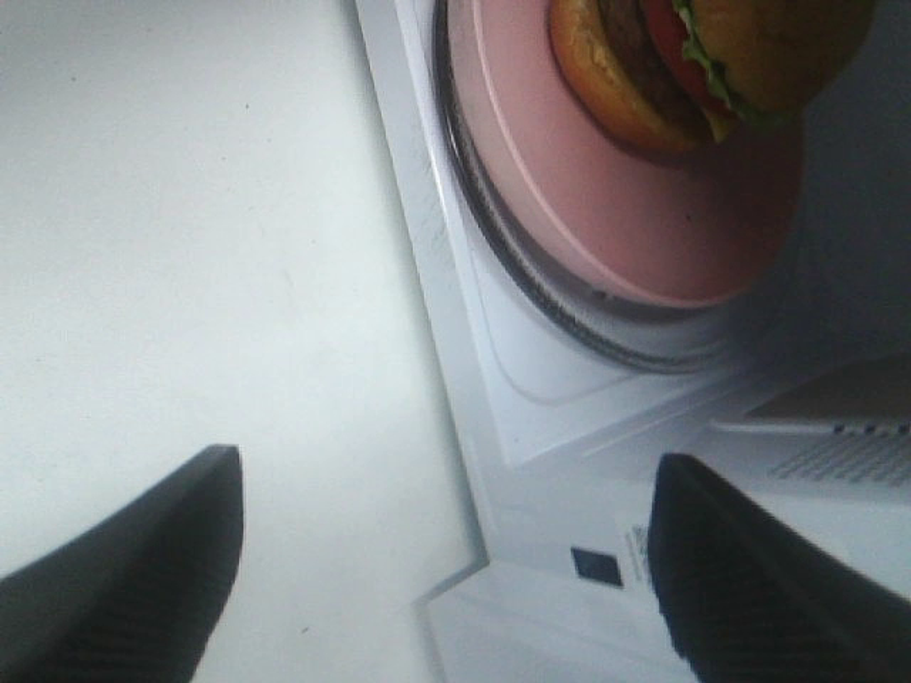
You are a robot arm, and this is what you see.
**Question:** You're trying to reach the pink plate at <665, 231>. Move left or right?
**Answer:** right

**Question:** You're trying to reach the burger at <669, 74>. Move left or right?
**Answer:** right

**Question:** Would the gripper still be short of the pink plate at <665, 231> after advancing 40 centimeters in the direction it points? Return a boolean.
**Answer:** False

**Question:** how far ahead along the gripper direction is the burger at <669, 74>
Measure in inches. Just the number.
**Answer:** 7.0

